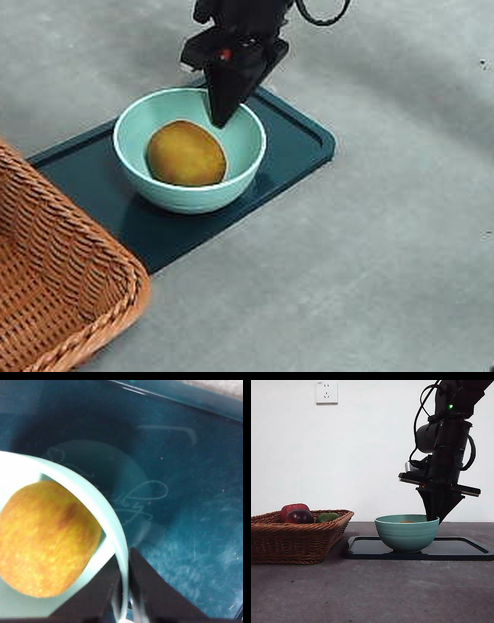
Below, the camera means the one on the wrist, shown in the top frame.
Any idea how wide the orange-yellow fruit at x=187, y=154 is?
Around 64mm
